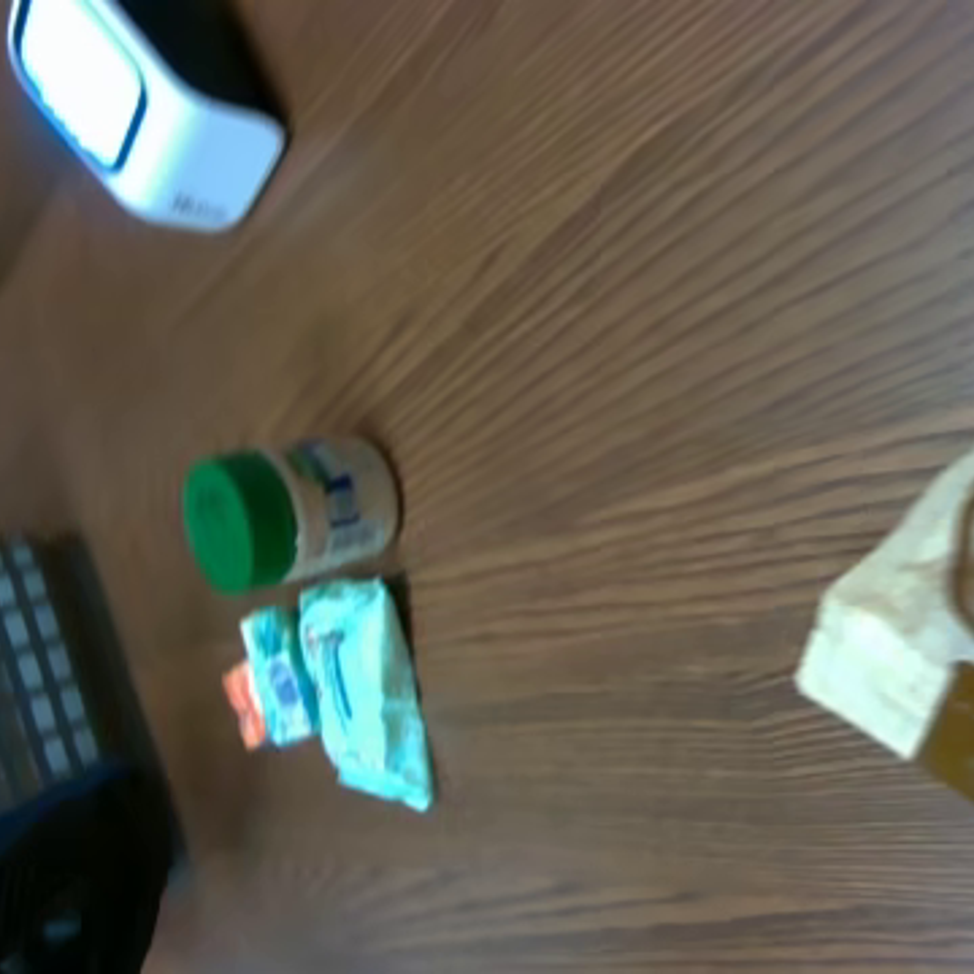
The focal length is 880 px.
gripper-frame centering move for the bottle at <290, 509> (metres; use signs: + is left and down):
[0.139, 0.105]
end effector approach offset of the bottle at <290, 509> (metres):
0.285
